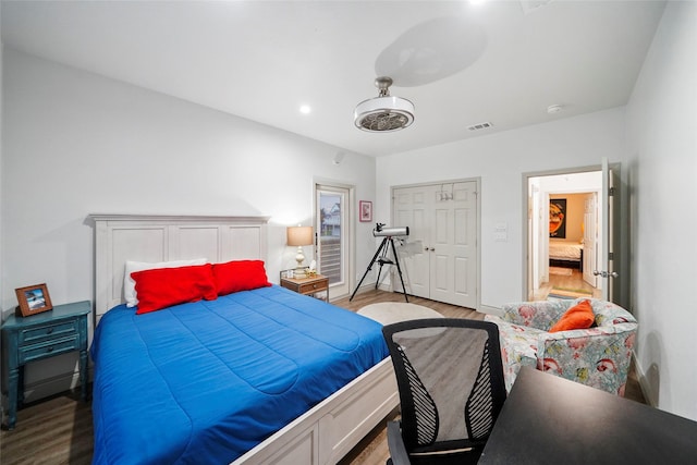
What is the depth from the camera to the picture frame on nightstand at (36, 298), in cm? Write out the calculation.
Edges: (18, 304), (50, 296)
Physical span parallel to the image plane ~ 25.3 cm
Span in the image = sqrt((50 - 18)**2 + (304 - 296)**2) = 33 px
Focal length ~ 270 px
Depth = focal length * physical span / span in the image = 270 * 25.3 / 33 = 207.0 cm
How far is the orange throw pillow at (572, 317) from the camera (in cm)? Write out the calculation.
Edges: (548, 331), (595, 315)
Physical span parallel to the image plane ~ 35.3 cm
Span in the image = sqrt((595 - 548)**2 + (331 - 315)**2) = 50 px
Depth = focal length * physical span / span in the image = 270 * 35.3 / 50 = 190.6 cm
